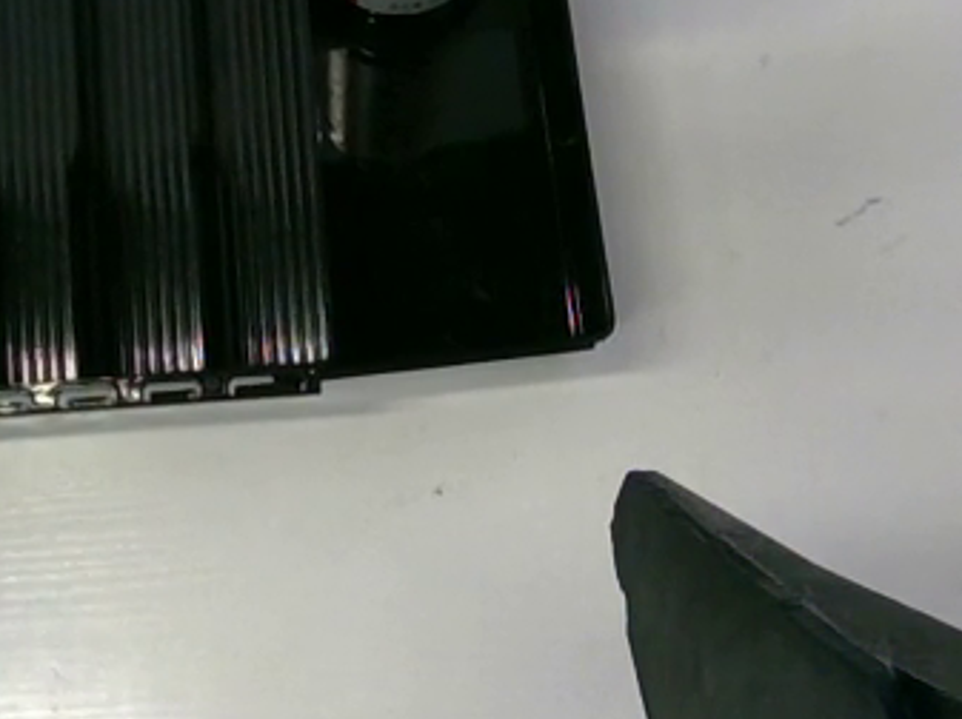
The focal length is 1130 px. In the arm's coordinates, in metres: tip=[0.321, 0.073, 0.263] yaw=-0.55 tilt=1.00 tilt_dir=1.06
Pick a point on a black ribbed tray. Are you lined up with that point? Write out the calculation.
Black ribbed tray: pixel (9, 124)
Going straight down, the gripper lands at: (362, 492)
Error right in the picture ~ -0.128 m
Error up in the picture ~ 0.132 m
Picture right, in the arm's axes = (cos(yaw), sin(yaw)) = (cos(-0.55), sin(-0.55)) = (0.853, -0.523)
Picture up, in the arm's axes = (-sin(yaw), cos(yaw)) = (0.523, 0.853)
Move = error right * picture right + error up * picture up = -0.128 * (0.853, -0.523) + 0.132 * (0.523, 0.853) = (-0.040, 0.180) m
Target = tip + move = (0.321, 0.073) + (-0.040, 0.180) = (0.281, 0.253) m
Length of the move = sqrt((-0.040)**2 + 0.180**2) = 0.184 m
Lined up (within 0.02 m)? 0.184 >= 0.02, so no
